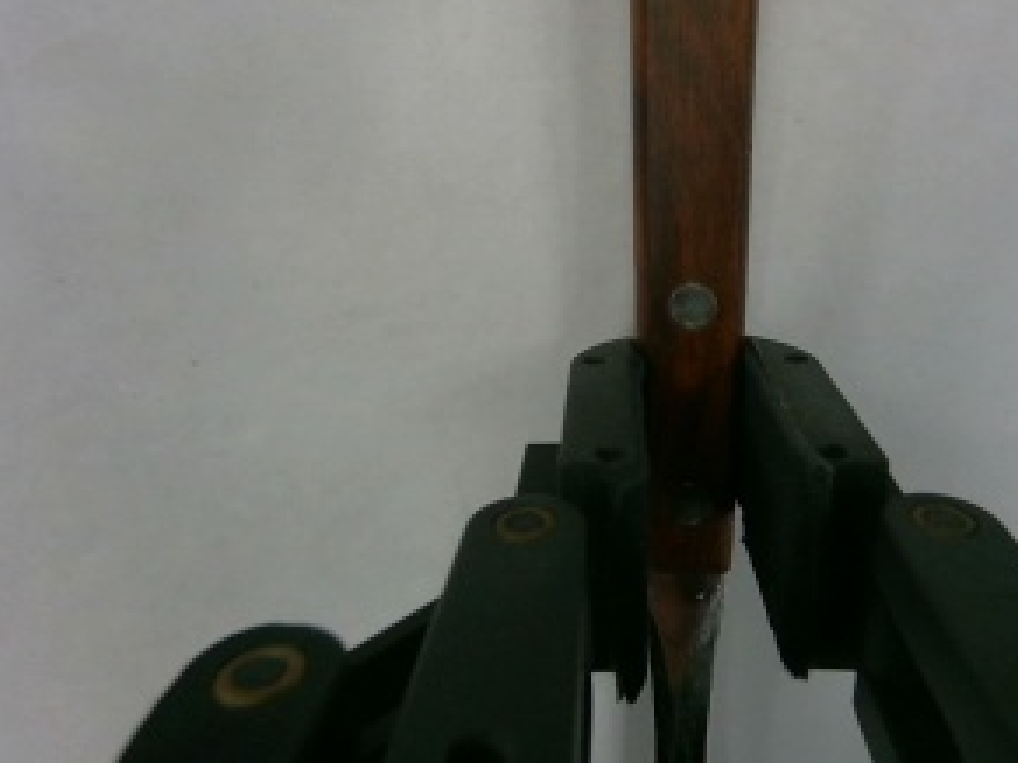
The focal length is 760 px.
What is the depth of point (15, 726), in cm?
11.4
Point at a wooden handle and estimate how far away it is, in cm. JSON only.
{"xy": [690, 12], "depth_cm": 7.9}
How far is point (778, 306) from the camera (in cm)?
11.5
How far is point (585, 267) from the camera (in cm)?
11.3
